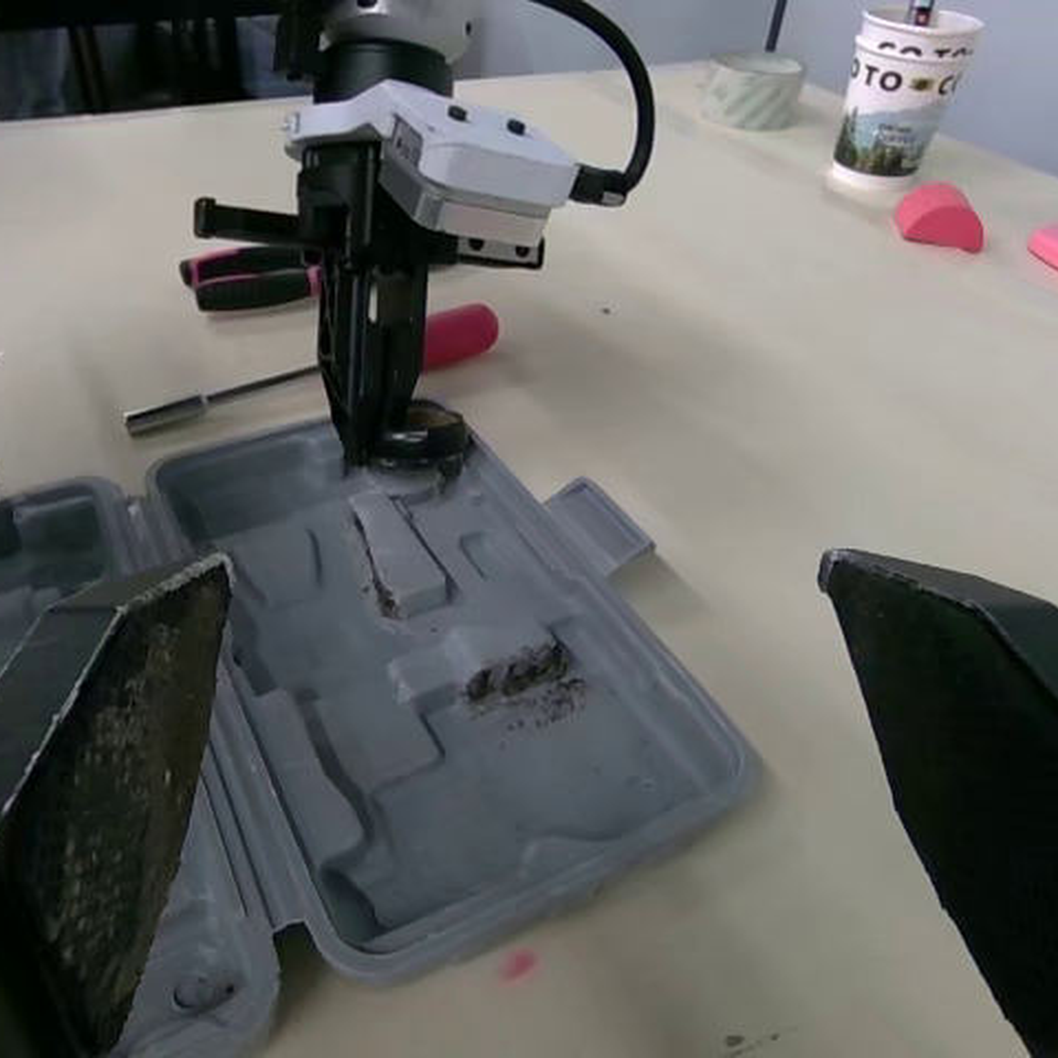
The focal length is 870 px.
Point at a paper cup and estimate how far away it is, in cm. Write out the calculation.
Pixel: (898, 100)
Edges: (845, 108), (937, 126)
Apparent span = √((937 - 845)² + (126 - 108)²) = 94 px
True span ≈ 5.7 cm
Depth = focal length · true span / apparent span = 870 · 5.7 / 94 = 52.8 cm
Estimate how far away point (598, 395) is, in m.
0.38
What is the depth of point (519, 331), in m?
0.42
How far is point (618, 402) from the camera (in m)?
0.37
